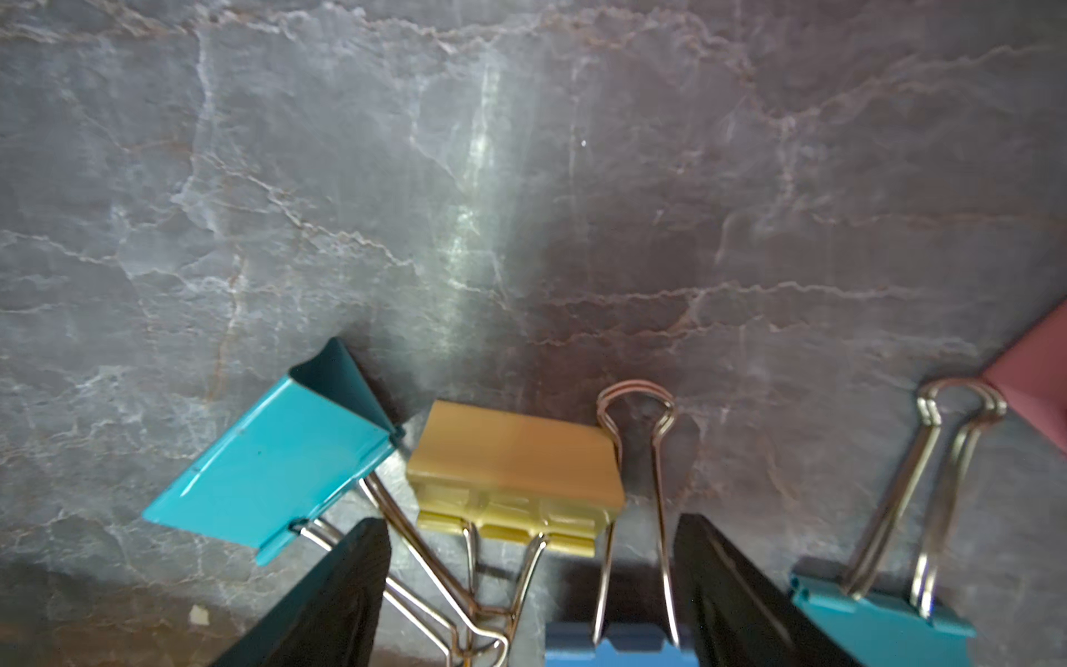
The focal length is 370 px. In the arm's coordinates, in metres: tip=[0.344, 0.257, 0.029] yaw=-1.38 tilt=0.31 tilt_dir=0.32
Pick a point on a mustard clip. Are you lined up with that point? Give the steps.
Mustard clip: pixel (513, 455)
Spot straight below the gripper: (529, 531)
Error right in the picture ~ -0.004 m
Error up in the picture ~ 0.020 m
Picture right, in the arm's axes = (cos(yaw), sin(yaw)) = (cos(-1.38), sin(-1.38)) = (0.190, -0.982)
Picture up, in the arm's axes = (-sin(yaw), cos(yaw)) = (0.982, 0.190)
Move = error right * picture right + error up * picture up = -0.004 * (0.190, -0.982) + 0.020 * (0.982, 0.190) = (0.019, 0.008) m
Goal = tip + move = (0.344, 0.257) + (0.019, 0.008) = (0.363, 0.265) m
Length of the move = sqrt(0.019**2 + 0.008**2) = 0.021 m
Lined up (within 0.02 m)? 0.021 >= 0.02, so no
